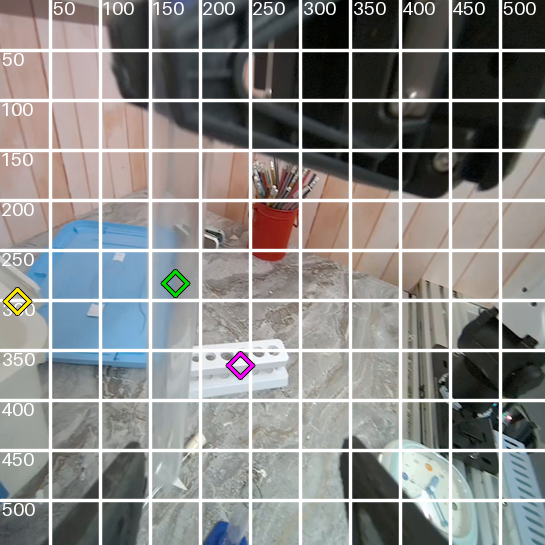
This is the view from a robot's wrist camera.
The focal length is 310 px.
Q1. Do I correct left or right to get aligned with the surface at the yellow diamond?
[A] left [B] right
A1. A

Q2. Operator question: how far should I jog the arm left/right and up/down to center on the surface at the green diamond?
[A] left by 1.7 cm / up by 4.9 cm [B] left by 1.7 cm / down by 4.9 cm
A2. A

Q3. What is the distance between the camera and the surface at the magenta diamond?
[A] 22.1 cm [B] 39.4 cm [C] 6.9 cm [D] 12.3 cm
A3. B

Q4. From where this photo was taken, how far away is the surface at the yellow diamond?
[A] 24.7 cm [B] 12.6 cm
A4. A

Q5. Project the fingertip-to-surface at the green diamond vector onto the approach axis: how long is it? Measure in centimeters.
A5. 1.4 cm

